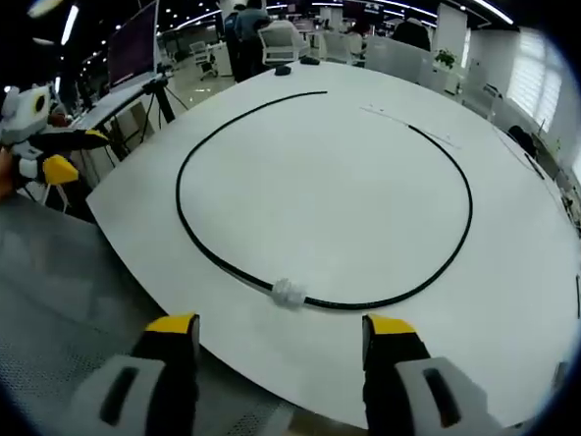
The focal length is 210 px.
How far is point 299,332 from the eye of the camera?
0.175m

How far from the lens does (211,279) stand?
21.1 centimetres

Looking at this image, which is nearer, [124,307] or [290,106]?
[124,307]

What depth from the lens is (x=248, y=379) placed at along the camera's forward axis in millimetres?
148

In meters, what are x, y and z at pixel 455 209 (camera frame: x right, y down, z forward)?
(0.267, -0.016, 0.256)

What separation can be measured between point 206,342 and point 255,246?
120mm

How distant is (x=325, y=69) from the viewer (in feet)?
2.446

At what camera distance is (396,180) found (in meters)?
0.295

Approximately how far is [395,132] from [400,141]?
0.133 feet

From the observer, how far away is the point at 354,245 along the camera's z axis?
23.0 centimetres

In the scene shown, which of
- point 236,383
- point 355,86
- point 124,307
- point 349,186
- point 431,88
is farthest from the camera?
point 431,88

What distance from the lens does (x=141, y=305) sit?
0.651 feet

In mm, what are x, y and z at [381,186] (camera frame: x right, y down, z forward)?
(135, -48, 286)

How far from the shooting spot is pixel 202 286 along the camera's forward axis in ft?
0.674

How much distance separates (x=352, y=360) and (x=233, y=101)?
2.077 feet

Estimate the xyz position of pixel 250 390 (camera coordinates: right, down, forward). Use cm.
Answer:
(-3.5, 15.9, 14.0)

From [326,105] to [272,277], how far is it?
44.3 cm

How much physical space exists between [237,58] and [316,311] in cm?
345.0

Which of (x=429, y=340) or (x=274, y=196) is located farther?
(x=274, y=196)

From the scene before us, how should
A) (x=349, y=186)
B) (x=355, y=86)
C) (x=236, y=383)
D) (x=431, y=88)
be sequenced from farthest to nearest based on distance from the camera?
(x=431, y=88), (x=355, y=86), (x=349, y=186), (x=236, y=383)

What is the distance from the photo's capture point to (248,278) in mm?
207

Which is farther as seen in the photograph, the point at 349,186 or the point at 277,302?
the point at 349,186

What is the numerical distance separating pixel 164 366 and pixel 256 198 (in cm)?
24.6
